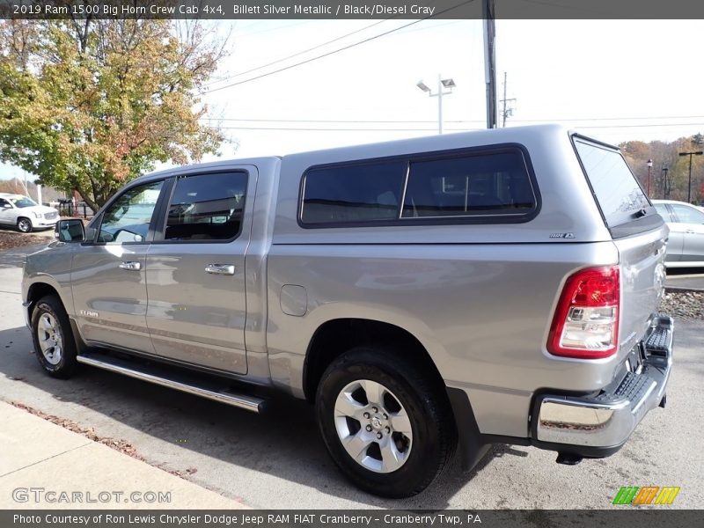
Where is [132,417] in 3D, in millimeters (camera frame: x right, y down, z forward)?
(-1814, 1269, 4223)

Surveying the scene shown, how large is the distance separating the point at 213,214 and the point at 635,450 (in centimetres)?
341

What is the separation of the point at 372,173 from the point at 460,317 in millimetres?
1060

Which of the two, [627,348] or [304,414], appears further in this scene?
[304,414]

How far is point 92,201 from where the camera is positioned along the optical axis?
16.4 m

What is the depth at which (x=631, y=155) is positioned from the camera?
59.2m

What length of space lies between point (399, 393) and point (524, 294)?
90cm

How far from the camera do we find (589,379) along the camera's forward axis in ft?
7.55

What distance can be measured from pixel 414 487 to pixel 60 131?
1395 centimetres

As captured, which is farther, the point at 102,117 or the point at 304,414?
the point at 102,117

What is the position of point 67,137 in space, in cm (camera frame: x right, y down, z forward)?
(-727, -322, 1305)

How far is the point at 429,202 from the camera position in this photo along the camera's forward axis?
284cm

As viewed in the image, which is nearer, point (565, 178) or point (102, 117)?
point (565, 178)

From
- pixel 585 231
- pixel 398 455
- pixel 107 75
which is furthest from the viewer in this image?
pixel 107 75

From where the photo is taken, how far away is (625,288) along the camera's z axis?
2406 mm

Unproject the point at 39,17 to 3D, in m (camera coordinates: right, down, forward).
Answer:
(-8.39, -6.62, 13.71)

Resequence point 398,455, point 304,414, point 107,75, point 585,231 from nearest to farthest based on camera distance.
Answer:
point 585,231 < point 398,455 < point 304,414 < point 107,75

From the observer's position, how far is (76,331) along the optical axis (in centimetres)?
489

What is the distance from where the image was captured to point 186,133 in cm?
1474

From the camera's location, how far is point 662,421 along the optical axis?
395cm

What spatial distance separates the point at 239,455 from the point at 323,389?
37.7 inches

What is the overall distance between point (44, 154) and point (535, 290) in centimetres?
1438

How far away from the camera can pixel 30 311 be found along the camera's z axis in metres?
5.38
